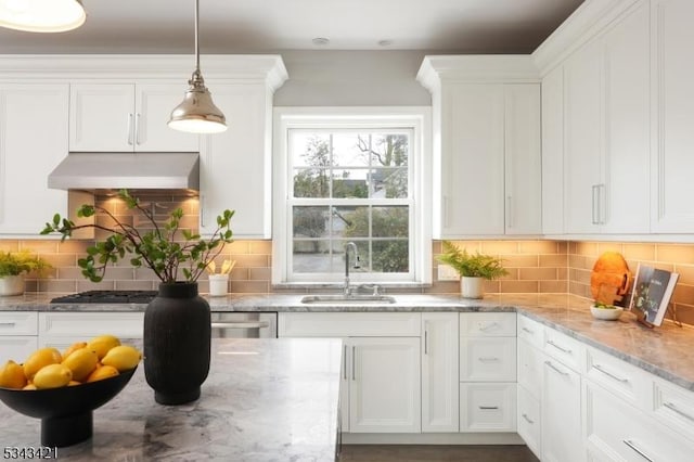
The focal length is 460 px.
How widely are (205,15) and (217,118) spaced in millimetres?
1573

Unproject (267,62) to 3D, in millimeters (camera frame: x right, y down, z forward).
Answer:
(-528, -1118, 3074)

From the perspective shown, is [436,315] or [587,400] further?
[436,315]

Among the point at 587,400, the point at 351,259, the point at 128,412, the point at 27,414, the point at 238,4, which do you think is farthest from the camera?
the point at 351,259

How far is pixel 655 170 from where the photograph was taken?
2016 millimetres

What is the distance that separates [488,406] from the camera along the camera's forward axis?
9.45 ft

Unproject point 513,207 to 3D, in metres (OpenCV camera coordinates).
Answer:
(1.12, -0.16, 3.13)

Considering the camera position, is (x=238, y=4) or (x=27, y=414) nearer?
(x=27, y=414)

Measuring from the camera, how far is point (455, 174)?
124 inches

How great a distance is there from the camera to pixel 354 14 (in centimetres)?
296

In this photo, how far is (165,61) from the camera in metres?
3.07

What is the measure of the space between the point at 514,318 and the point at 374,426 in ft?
3.61

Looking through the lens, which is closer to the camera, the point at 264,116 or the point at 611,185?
the point at 611,185

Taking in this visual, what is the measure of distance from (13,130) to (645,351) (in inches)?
150

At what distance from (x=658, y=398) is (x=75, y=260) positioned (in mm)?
3616

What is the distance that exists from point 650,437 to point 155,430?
5.35ft

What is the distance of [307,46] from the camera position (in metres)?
3.42

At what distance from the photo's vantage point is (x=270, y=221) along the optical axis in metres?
3.34

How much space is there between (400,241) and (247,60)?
5.62 ft

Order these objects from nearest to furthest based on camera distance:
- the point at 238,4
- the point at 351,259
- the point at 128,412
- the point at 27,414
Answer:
the point at 27,414, the point at 128,412, the point at 238,4, the point at 351,259

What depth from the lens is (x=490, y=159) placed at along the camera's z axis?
3.14 m

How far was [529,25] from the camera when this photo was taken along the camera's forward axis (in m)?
3.14

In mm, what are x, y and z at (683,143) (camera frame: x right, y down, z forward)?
(1349, -350, 1858)
